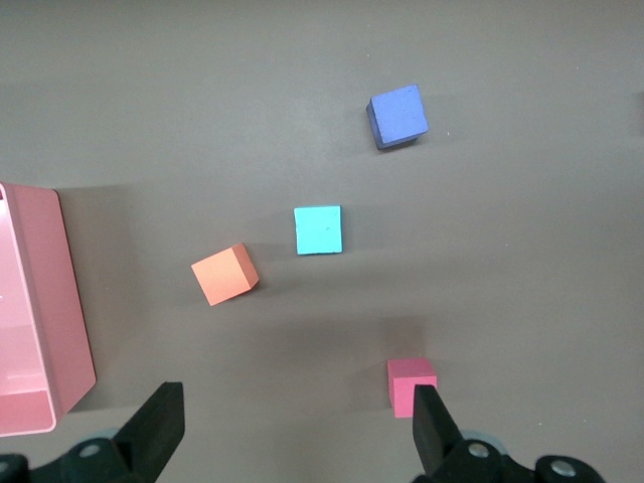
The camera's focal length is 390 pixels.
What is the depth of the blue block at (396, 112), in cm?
47.4
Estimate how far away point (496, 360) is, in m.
0.58
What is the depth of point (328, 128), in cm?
53.7
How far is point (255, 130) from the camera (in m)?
0.54
